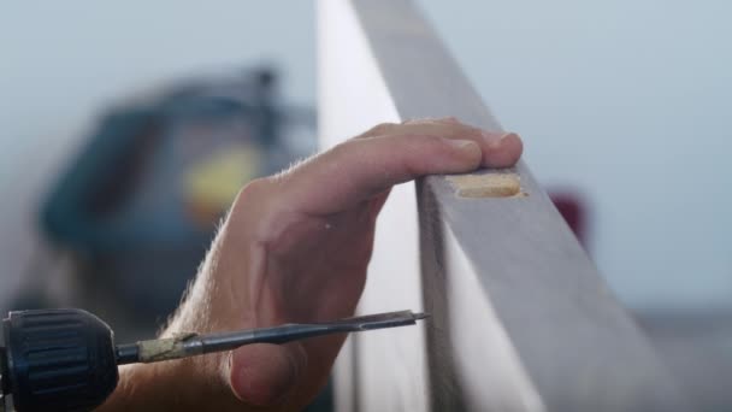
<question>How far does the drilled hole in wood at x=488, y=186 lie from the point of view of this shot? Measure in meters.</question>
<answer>Maybe 0.530 m.</answer>
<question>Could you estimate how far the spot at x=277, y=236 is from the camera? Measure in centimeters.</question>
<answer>I'd estimate 63.9 cm.</answer>
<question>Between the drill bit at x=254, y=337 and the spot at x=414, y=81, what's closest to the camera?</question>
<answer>The drill bit at x=254, y=337 is nearer.</answer>
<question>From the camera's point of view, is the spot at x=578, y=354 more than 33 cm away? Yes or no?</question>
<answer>yes</answer>
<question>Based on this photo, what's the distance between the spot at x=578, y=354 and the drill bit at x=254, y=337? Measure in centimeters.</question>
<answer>17.5 cm</answer>
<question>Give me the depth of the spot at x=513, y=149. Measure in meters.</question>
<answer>It's about 0.565 m away.</answer>
